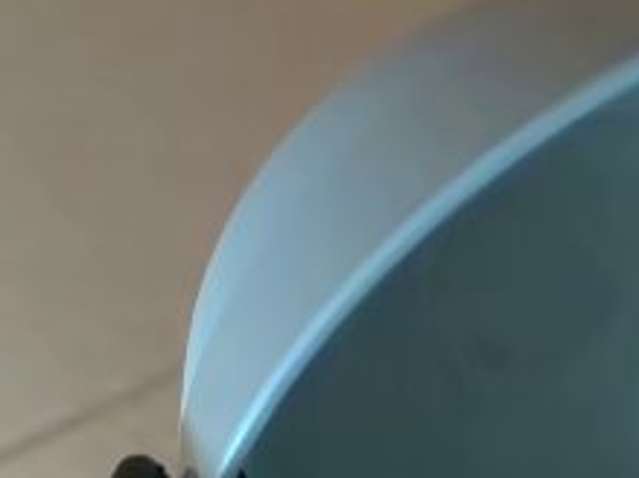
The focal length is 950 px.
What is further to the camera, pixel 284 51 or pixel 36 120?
pixel 284 51

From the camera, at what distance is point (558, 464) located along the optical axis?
14.8 centimetres

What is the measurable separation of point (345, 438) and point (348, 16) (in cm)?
28.4

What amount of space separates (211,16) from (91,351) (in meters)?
0.156

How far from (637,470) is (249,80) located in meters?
0.267

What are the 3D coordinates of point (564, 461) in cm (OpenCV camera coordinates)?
(3.5, 3.2, 14.8)

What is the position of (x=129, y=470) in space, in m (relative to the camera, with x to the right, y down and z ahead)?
(-0.018, 0.022, 0.089)

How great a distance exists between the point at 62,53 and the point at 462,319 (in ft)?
0.867

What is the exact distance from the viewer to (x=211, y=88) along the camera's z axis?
382 millimetres

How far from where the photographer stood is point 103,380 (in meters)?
0.422

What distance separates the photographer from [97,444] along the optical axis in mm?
435

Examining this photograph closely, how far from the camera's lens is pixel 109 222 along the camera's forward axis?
0.390 metres

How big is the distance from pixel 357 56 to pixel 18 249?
16.2cm

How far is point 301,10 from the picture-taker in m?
0.382

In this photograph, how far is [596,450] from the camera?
0.487ft

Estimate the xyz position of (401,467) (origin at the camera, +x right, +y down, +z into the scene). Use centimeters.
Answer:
(1.1, 3.2, 13.9)

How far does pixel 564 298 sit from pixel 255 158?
27.7cm

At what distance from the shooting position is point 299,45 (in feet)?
1.273

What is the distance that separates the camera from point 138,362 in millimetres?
425
